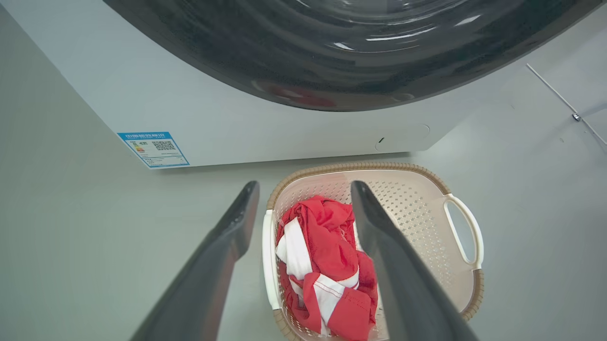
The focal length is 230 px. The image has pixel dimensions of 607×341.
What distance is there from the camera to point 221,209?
1.466 ft

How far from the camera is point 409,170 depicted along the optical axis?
1.241ft

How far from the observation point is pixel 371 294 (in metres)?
0.315

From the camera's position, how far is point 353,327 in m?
0.285

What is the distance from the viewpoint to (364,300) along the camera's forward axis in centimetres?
30.1

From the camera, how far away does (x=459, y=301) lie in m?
0.319

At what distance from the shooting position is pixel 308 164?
0.514 metres

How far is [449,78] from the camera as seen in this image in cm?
27.8
